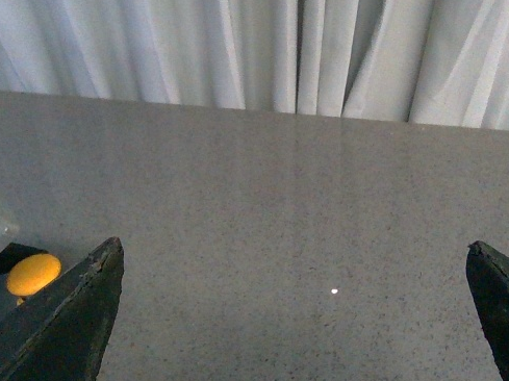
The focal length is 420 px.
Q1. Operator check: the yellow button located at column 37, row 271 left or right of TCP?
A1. left

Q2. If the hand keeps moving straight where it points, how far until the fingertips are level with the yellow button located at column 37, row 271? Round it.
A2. 15 cm

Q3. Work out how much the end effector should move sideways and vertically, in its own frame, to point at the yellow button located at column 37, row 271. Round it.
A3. left: 18 cm and down: 16 cm

